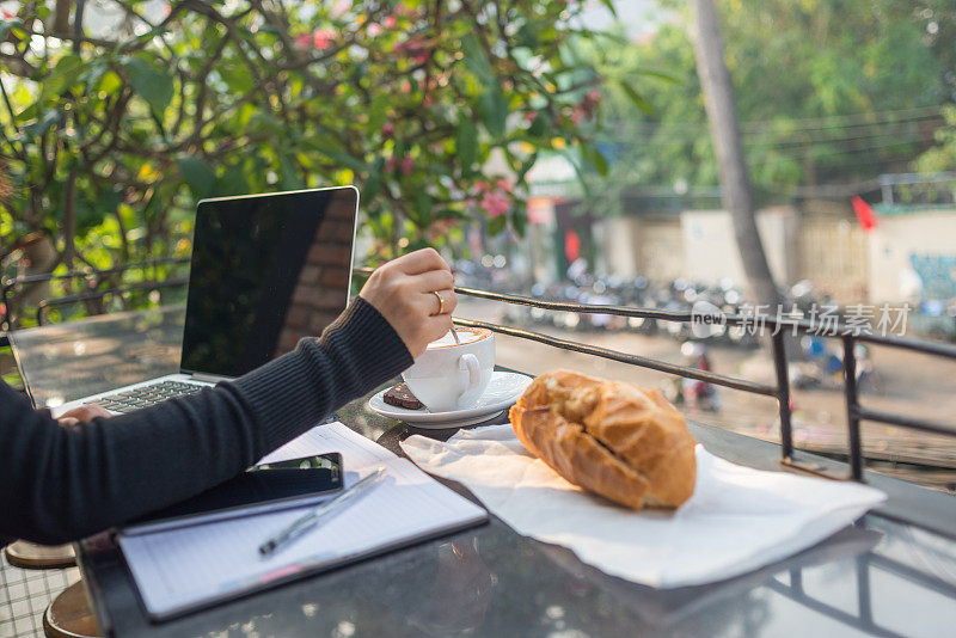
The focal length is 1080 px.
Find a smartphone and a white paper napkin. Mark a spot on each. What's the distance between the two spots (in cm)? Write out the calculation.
Smartphone: at (253, 492), depth: about 80.6 cm
White paper napkin: at (649, 537), depth: about 69.7 cm
Difference across the image: about 27.7 cm
Depth difference = 80.6 - 69.7 = 10.9 cm
Total distance = sqrt(difference across the image^2 + depth difference^2) = sqrt(27.7^2 + 10.9^2) = 29.8 cm
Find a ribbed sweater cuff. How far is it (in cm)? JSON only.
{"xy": [323, 374], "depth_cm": 84.2}
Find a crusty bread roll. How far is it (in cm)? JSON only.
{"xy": [610, 437], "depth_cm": 74.6}
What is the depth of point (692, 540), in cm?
68.9
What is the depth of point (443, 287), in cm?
90.6
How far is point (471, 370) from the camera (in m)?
0.954
